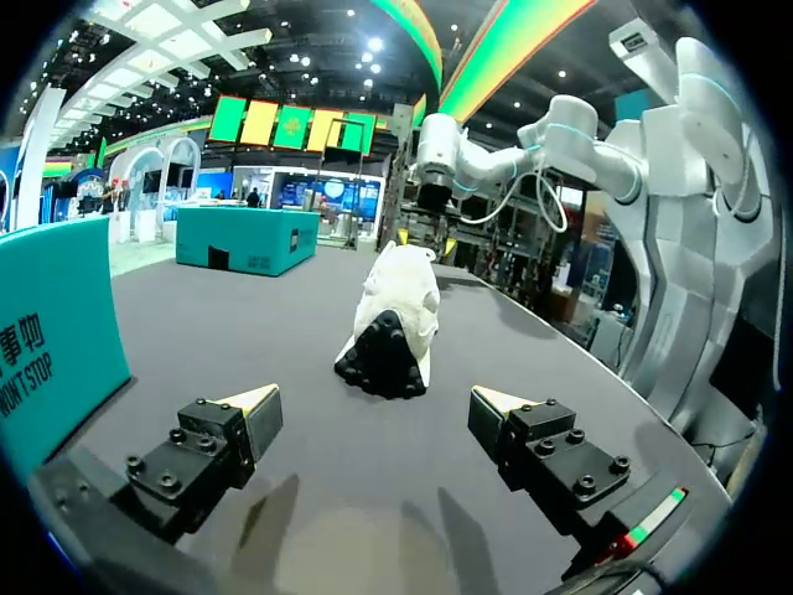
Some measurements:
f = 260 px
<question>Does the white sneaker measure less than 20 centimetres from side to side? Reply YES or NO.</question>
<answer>YES</answer>
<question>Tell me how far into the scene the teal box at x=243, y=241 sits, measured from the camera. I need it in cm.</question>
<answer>49.1</answer>
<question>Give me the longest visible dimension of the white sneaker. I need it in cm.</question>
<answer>13.5</answer>
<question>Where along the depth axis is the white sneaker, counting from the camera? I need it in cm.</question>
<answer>21.8</answer>
